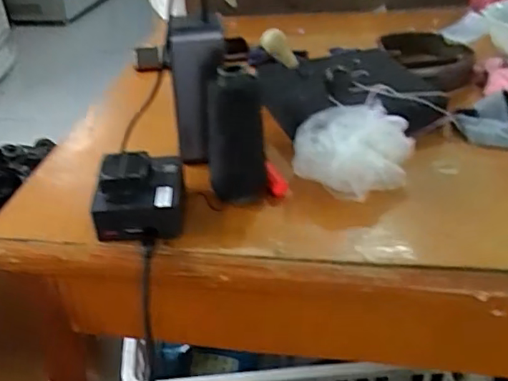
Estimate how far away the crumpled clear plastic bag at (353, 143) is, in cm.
47.5
